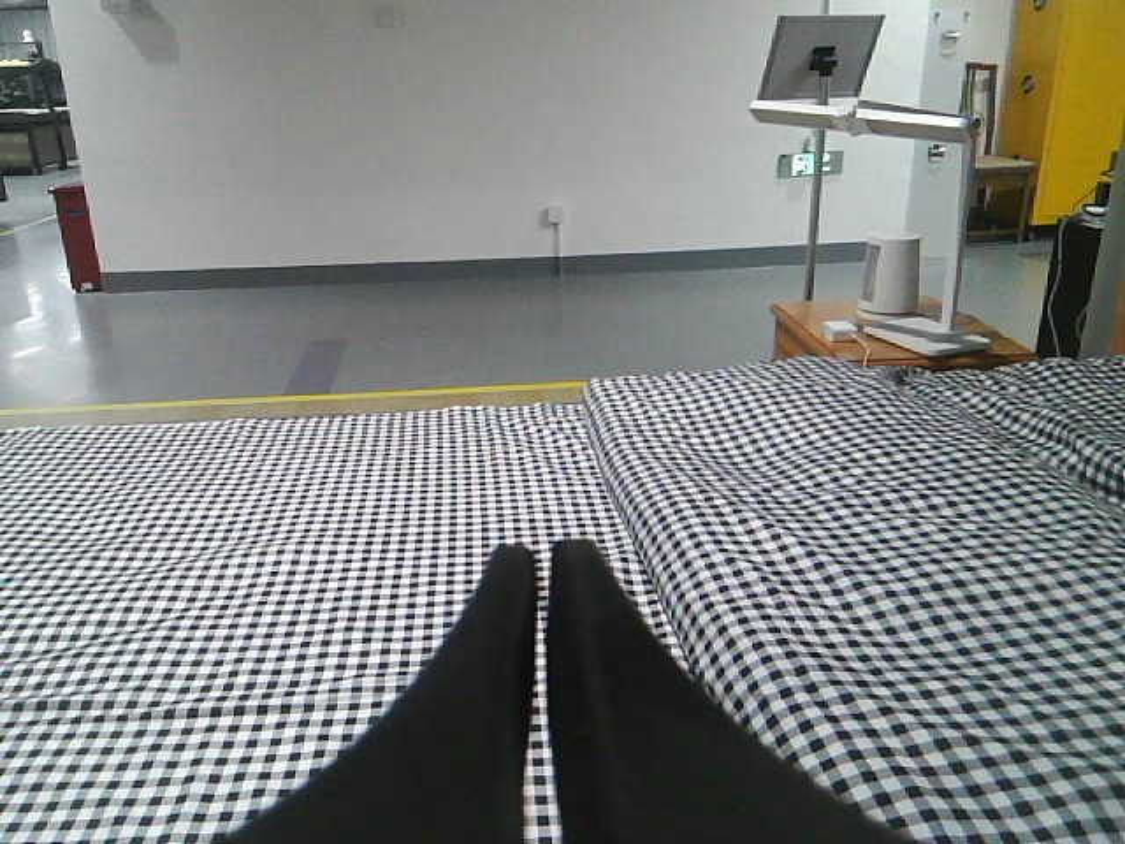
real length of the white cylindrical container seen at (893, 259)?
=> 17.9cm.
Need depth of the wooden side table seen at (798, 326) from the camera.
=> 193.8cm.
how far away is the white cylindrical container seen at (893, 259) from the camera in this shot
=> 189.9cm.
